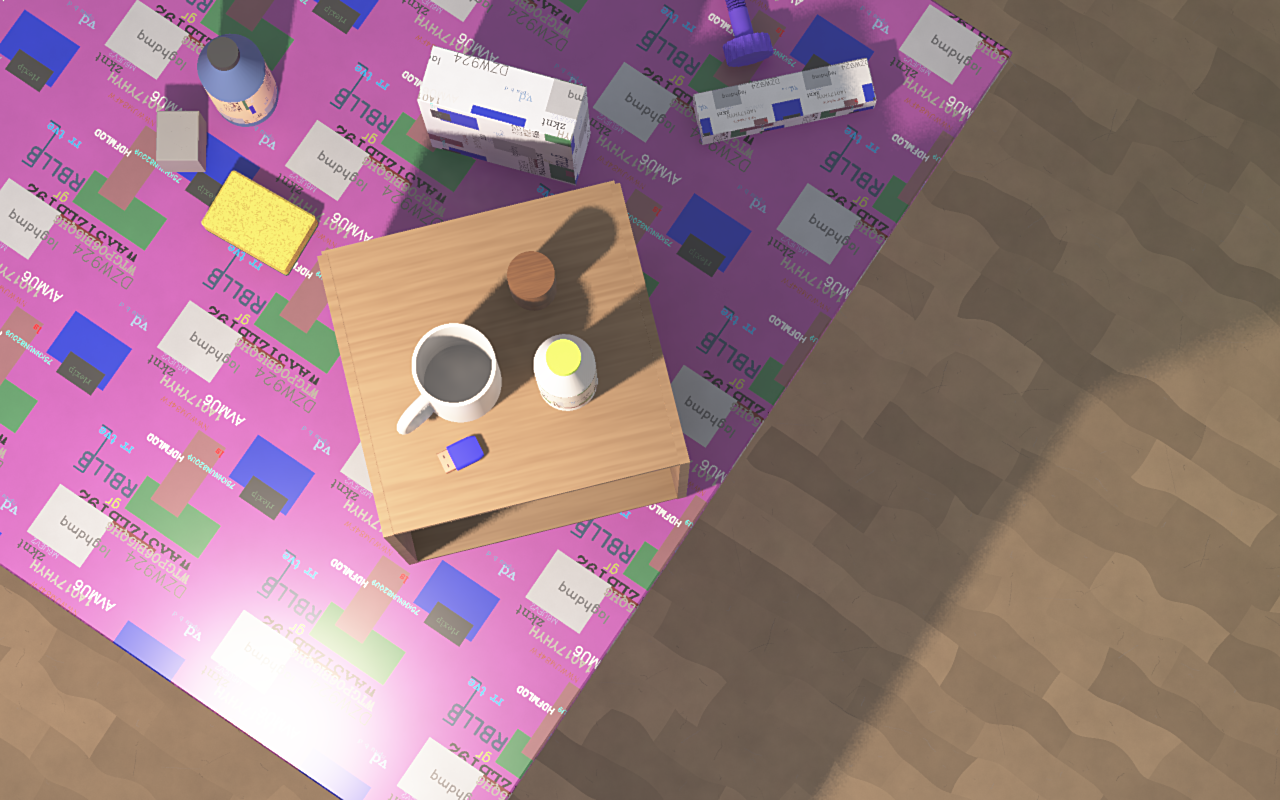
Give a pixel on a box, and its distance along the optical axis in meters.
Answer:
(784, 101), 3.058 meters

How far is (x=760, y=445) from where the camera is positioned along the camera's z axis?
3791mm

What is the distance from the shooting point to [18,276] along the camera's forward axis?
3076 millimetres

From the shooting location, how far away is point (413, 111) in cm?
309.7

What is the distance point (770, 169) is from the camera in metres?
3.088

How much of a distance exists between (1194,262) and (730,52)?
979 mm

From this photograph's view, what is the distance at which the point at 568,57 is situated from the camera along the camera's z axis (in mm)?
3104

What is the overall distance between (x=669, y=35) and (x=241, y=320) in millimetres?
516

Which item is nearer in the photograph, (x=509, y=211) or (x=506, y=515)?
(x=509, y=211)

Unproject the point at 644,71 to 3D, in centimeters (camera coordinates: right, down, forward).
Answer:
(0.5, -33.1, 310.2)

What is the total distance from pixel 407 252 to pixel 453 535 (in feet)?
1.208

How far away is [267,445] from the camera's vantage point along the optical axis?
3051 millimetres

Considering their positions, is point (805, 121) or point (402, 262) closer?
point (402, 262)

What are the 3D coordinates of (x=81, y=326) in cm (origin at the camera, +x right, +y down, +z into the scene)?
(-55.6, -7.3, 306.8)

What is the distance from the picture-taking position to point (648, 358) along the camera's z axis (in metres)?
2.762

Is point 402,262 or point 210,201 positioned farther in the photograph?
point 210,201

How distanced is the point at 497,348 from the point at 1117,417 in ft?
4.121

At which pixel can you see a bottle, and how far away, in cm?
[565,372], 261.3 cm

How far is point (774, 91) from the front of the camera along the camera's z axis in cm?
306.0
